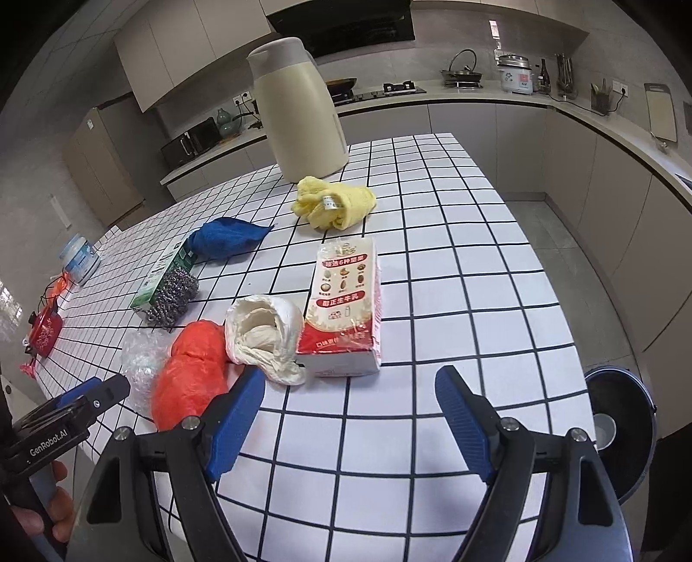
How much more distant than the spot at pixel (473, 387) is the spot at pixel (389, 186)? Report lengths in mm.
190 millimetres
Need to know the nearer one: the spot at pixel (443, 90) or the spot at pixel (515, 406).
the spot at pixel (515, 406)
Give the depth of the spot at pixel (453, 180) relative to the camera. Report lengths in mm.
318 millimetres
